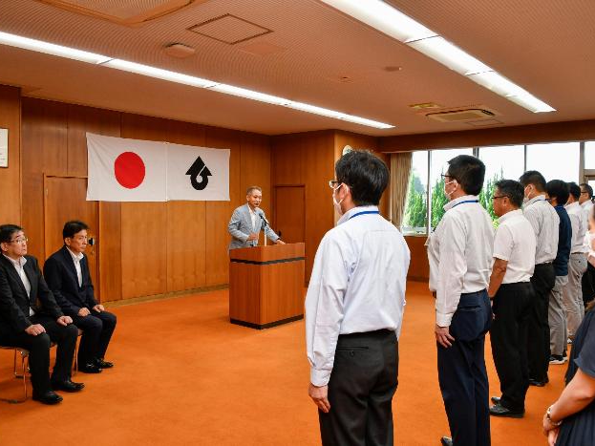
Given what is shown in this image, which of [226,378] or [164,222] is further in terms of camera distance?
[164,222]

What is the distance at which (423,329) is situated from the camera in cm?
629

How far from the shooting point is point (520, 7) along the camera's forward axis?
358cm

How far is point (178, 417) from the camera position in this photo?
3.59 meters

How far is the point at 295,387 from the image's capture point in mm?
4234

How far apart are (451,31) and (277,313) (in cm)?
392

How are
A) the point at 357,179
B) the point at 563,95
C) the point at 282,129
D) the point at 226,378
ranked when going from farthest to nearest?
1. the point at 282,129
2. the point at 563,95
3. the point at 226,378
4. the point at 357,179

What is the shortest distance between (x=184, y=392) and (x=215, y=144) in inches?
235

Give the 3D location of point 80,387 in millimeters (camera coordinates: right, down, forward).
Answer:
(-1830, 1387, 4106)

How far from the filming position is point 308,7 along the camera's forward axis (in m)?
3.54

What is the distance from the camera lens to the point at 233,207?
31.7ft

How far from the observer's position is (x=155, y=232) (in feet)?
27.2

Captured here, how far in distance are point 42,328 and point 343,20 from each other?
338cm

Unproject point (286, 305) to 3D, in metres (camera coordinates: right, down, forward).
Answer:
(-0.14, 1.10, 6.56)

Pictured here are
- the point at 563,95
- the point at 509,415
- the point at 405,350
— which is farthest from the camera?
the point at 563,95

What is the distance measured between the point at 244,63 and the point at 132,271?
4.42 meters

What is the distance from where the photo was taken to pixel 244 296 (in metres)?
6.38

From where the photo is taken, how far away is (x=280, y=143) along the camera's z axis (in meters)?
10.4

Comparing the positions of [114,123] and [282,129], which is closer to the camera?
[114,123]

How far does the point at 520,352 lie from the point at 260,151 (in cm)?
744

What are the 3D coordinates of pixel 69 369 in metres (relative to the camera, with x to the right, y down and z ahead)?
(-1.96, 1.25, 4.17)

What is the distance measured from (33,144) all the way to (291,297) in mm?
4165

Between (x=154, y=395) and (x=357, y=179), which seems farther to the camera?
(x=154, y=395)
